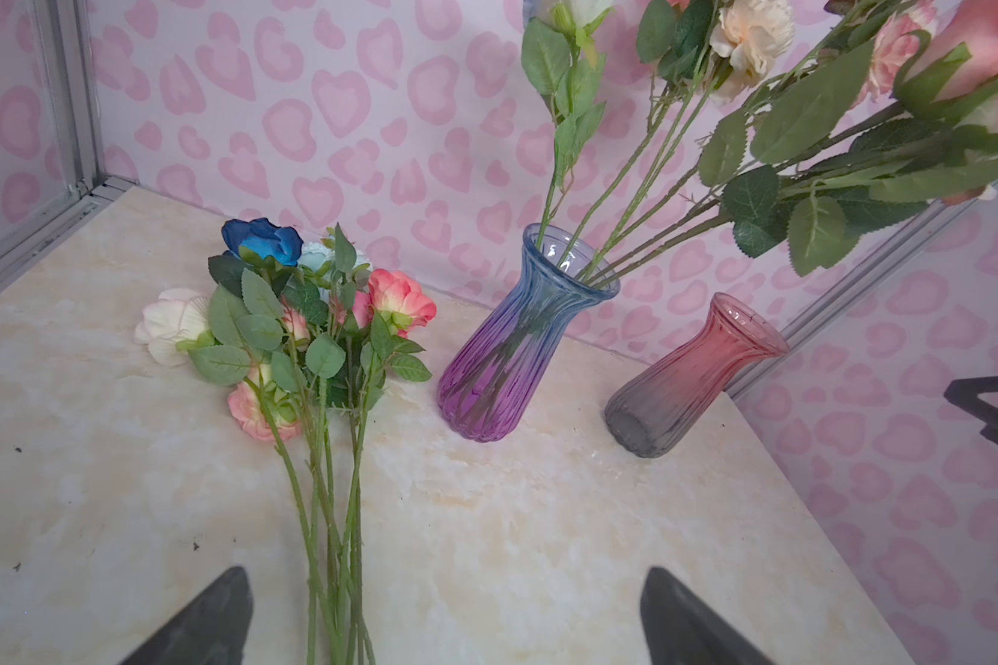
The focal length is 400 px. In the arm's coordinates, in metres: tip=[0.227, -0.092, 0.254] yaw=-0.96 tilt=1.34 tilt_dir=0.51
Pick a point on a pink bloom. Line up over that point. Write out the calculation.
Pink bloom: pixel (407, 309)
Where the gripper would land: below the image
Error right in the image: about 0.033 m
Error up in the image: about 0.354 m
Image right, in the arm's axes = (cos(yaw), sin(yaw)) = (cos(-0.96), sin(-0.96)) = (0.574, -0.819)
Image up, in the arm's axes = (-sin(yaw), cos(yaw)) = (0.819, 0.574)
Move = error right * image right + error up * image up = 0.033 * (0.574, -0.819) + 0.354 * (0.819, 0.574) = (0.309, 0.176) m
New position = tip + move = (0.227, -0.092) + (0.309, 0.176) = (0.536, 0.084) m
Distance to move = sqrt(0.309^2 + 0.176^2) = 0.356 m
Lined up before the move (within 0.02 m)? 0.356 >= 0.02, so no
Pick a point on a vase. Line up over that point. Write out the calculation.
Vase: pixel (491, 379)
Where the gripper would land: below the image
Error right in the image: about 0.129 m
Error up in the image: about 0.272 m
Image right, in the arm's axes = (cos(yaw), sin(yaw)) = (cos(-0.96), sin(-0.96)) = (0.574, -0.819)
Image up, in the arm's axes = (-sin(yaw), cos(yaw)) = (0.819, 0.574)
Move = error right * image right + error up * image up = 0.129 * (0.574, -0.819) + 0.272 * (0.819, 0.574) = (0.297, 0.050) m
New position = tip + move = (0.227, -0.092) + (0.297, 0.050) = (0.524, -0.042) m
Distance to move = sqrt(0.297^2 + 0.050^2) = 0.301 m
Lined up before the move (within 0.02 m)? 0.301 >= 0.02, so no
